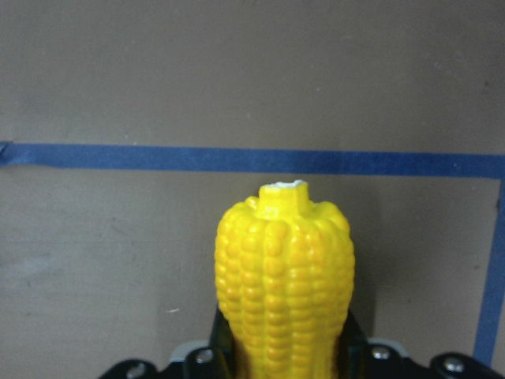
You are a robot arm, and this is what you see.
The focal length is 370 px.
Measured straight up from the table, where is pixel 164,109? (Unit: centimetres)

0.0 centimeters

